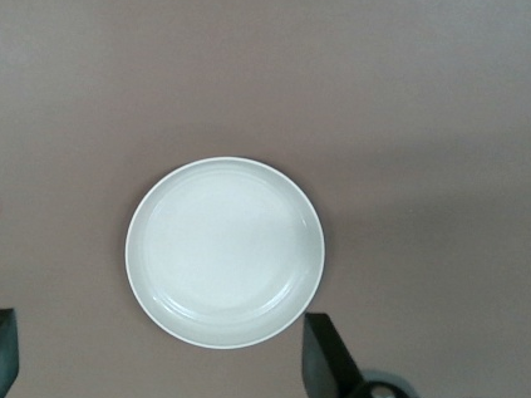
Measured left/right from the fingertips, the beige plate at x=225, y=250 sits 1.7 in right.
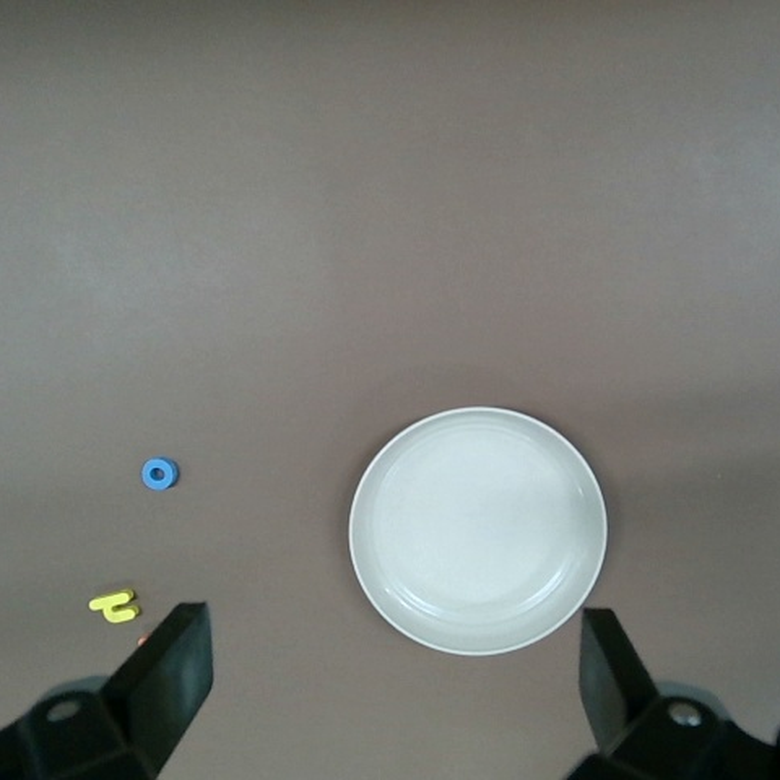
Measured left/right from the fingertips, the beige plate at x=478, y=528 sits 1.7 in right.
